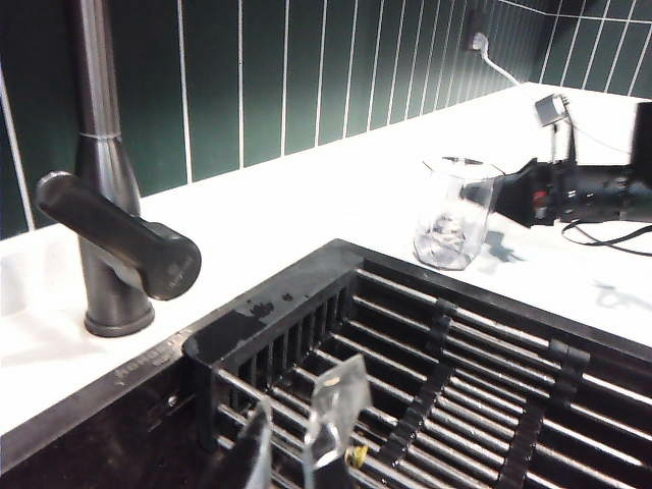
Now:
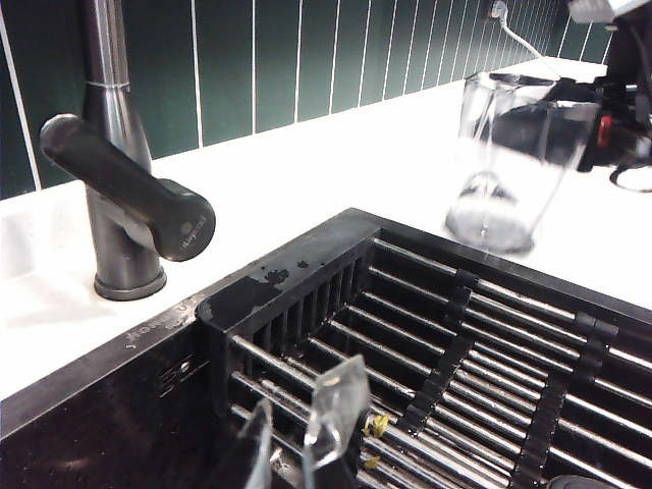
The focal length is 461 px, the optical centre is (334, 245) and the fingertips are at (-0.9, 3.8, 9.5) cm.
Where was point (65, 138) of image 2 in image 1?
[58, 193]
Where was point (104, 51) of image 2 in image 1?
[96, 106]
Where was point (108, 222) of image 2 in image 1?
[99, 263]
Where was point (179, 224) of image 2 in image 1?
[167, 266]
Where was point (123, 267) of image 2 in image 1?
[113, 305]
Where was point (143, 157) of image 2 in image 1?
[132, 202]
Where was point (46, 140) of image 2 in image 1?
[41, 196]
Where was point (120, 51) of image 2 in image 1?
[112, 104]
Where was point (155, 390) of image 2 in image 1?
[143, 424]
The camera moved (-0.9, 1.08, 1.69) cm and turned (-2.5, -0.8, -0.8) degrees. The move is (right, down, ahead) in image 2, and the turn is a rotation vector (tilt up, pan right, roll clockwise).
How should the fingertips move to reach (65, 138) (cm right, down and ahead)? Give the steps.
In image 1: (58, 193)
Lens distortion: small
Corrected for the turn = (58, 193) rotated by (2.5, 0.8, 0.8) degrees = (66, 169)
Shift in y = 169 − 138 = 31 px
Pixels from centre = 169 − 245 = -76 px
Depth = (focal length × move down − pixels from centre × move ahead) / shift = (461 × 1.08 − (-76) × 1.69) / 31 = (497.88 − (-128.44)) / 31 = 626.32 / 31 = 20.2 cm
Right of the camera = (x − centre x) × depth / focal length = (65 − 334) × 20.2 / 461 = -11.8 cm
Down from the camera = (y − centre y) × depth / focal length = (138 − 245) × 20.2 / 461 = -4.7 cm
From the fingertips = (right, down, depth) − fingertips = (-11.8, -4.7, 20.2) − (-0.9, 3.8, 9.5) = (-10.9, -8.5, 10.7) cm
Would closing now pinch that exact spot? no
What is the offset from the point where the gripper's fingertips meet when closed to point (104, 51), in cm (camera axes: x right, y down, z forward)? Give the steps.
In image 1: (96, 106)
Lens distortion: small
Corrected for the turn = (96, 106) rotated by (2.5, 0.8, 0.8) degrees = (103, 82)
Shift in y = 82 − 51 = 31 px
Pixels from centre = 82 − 245 = -163 px
Depth = (focal length × move down − pixels from centre × move ahead) / shift = (461 × 1.08 − (-163) × 1.69) / 31 = (497.88 − (-275.47)) / 31 = 773.35 / 31 = 24.9 cm
Right of the camera = (x − centre x) × depth / focal length = (104 − 334) × 24.9 / 461 = -12.4 cm
Down from the camera = (y − centre y) × depth / focal length = (51 − 245) × 24.9 / 461 = -10.5 cm
From the fingertips = (right, down, depth) − fingertips = (-12.4, -10.5, 24.9) − (-0.9, 3.8, 9.5) = (-11.5, -14.3, 15.4) cm
Would closing now pinch that exact spot? no
